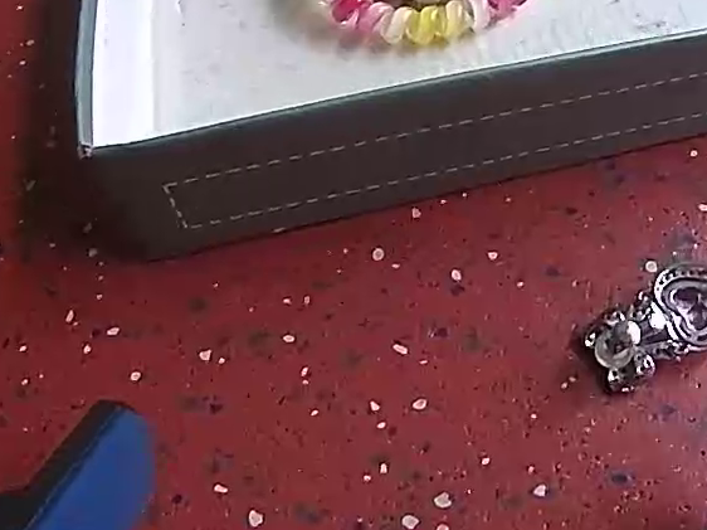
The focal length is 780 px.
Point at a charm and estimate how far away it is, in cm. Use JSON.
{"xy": [686, 311], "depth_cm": 14.1}
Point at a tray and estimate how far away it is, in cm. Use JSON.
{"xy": [204, 72], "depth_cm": 18.1}
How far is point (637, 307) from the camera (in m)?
0.142
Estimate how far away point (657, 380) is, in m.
0.138
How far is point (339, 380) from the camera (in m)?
0.139
